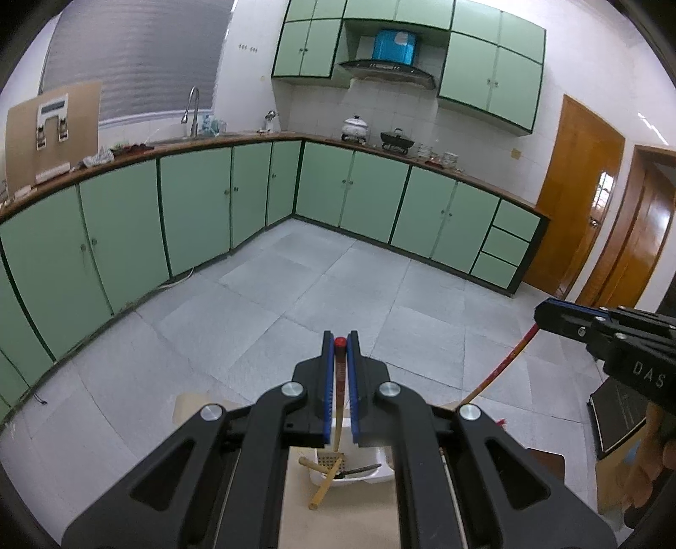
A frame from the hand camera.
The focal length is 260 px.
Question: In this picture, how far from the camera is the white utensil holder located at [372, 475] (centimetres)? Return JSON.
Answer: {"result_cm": 23.0}

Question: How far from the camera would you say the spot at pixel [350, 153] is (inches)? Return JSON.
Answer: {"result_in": 76.2}

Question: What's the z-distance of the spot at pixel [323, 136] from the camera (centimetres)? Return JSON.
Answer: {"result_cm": 234.3}

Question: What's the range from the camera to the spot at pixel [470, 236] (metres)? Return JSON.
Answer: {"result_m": 1.861}

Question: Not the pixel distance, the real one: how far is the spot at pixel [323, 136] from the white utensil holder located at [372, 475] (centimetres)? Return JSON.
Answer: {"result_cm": 268.4}

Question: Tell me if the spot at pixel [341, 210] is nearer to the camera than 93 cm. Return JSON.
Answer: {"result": false}

